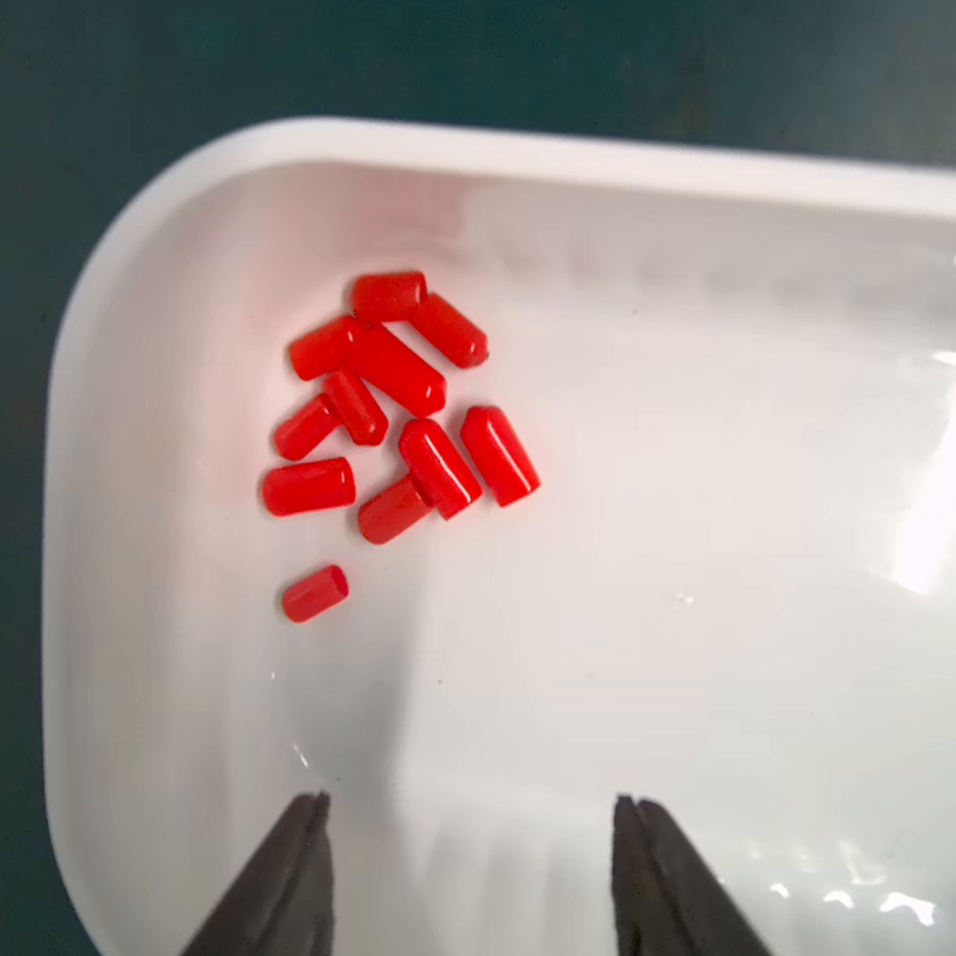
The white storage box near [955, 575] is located 13.0 cm from the end effector's fingertips.
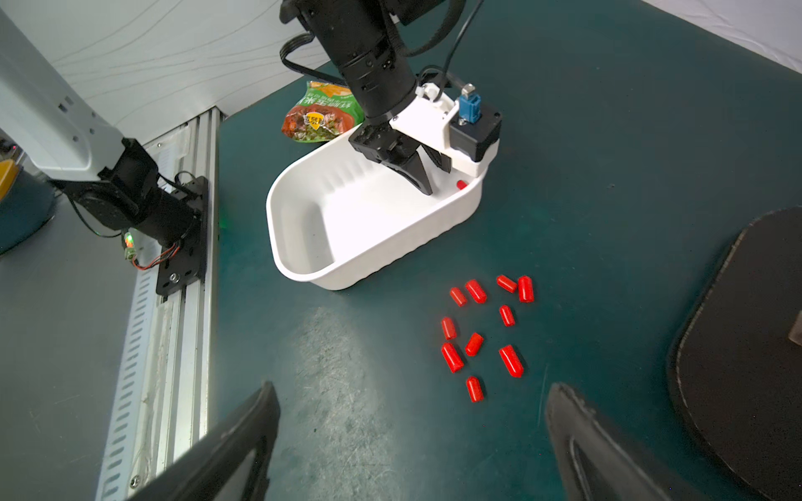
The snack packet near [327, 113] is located 43.2 cm from the end effector's fingertips.
